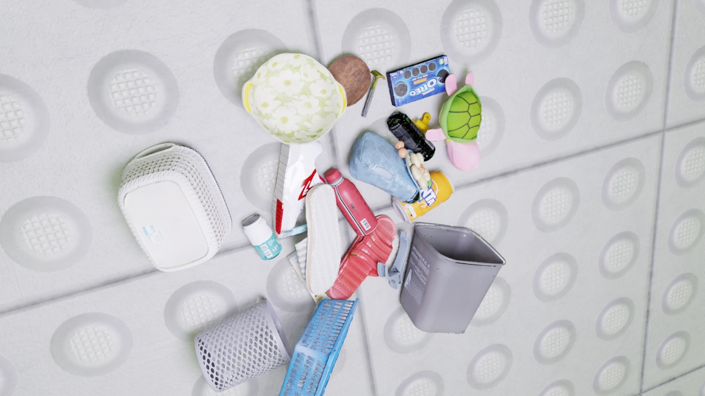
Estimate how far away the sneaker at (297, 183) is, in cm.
113.1
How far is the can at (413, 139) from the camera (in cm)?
119.4
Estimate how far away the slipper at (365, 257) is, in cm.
124.5
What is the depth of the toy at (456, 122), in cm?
120.1
